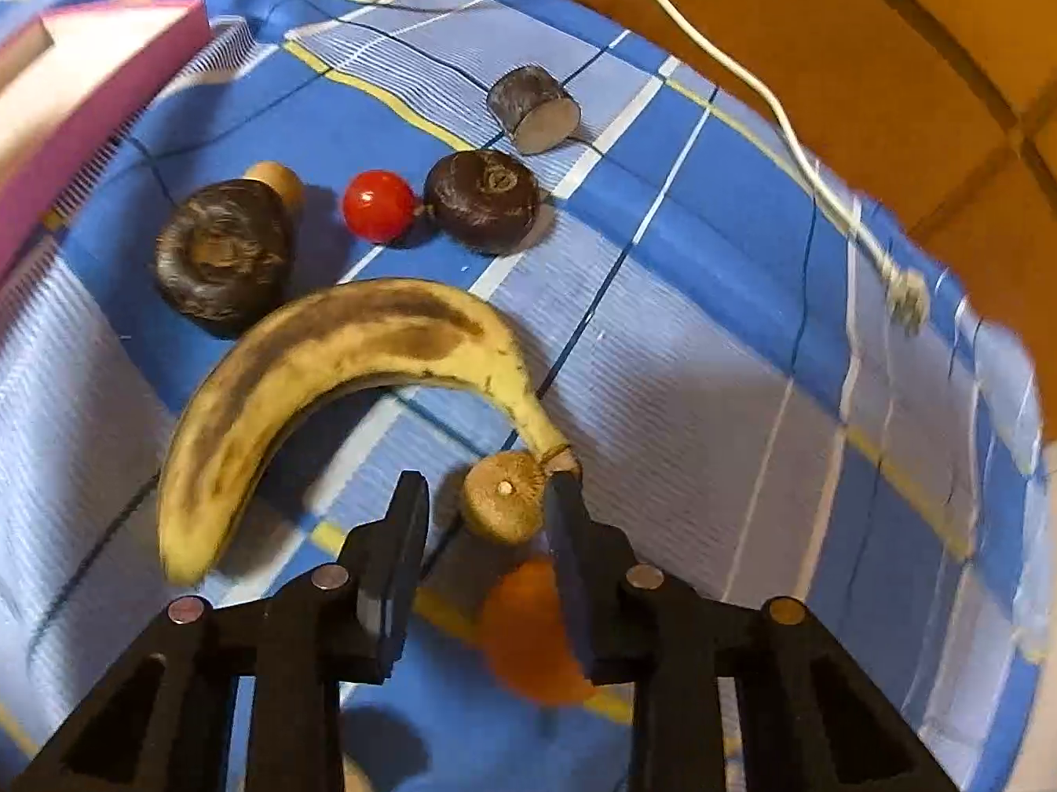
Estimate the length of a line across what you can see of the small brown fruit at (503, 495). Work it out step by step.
Real size: about 2.5 cm
Opposite edges: (500, 542), (506, 451)
Apparent size = sqrt((506 - 500)^2 + (542 - 451)^2) = 91 px
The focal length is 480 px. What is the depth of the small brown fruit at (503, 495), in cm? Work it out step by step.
Depth = focal length * real size / apparent size = 480 * 2.5 / 91 = 13.2 cm
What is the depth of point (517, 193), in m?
0.169
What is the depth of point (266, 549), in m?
0.118
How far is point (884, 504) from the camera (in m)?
0.173
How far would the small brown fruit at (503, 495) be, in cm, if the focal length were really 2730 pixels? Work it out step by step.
Depth = focal length * real size / apparent size = 2730 * 2.5 / 91 = 75.0 cm
